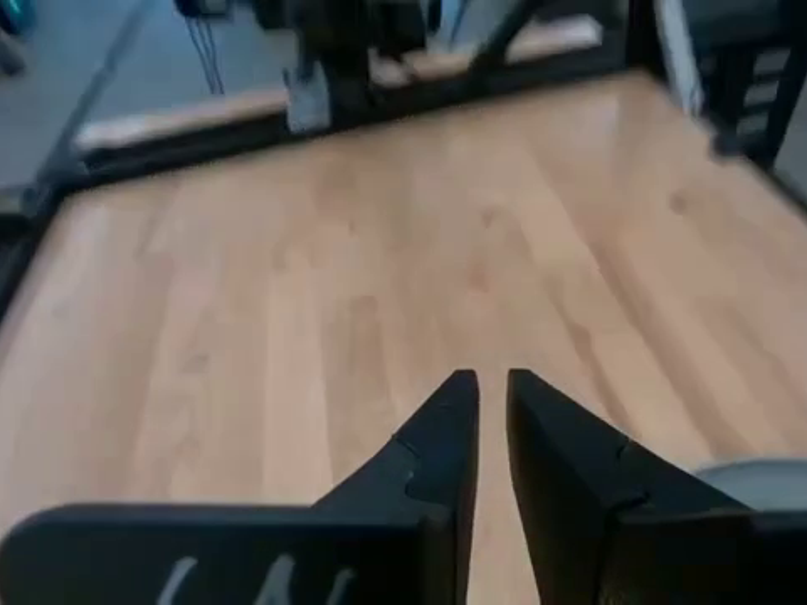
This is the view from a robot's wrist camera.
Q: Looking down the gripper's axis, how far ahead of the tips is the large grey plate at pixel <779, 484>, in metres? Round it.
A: 0.17 metres
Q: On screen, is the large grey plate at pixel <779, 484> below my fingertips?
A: yes
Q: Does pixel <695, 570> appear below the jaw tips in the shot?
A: yes
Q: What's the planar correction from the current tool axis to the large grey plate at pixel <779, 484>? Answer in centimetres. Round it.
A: right: 18 centimetres and down: 15 centimetres
